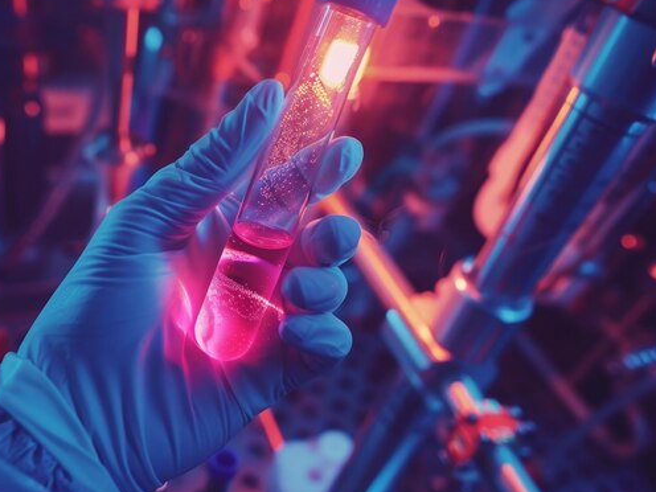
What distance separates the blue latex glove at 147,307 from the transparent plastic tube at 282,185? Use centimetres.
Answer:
Approximately 7.2 centimetres.
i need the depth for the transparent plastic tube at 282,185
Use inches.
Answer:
Approximately 8.5 inches.
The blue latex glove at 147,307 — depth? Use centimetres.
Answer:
Approximately 23.1 centimetres.
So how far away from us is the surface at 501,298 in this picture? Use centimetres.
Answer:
Approximately 22.8 centimetres.
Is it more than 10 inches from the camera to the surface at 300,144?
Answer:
No.
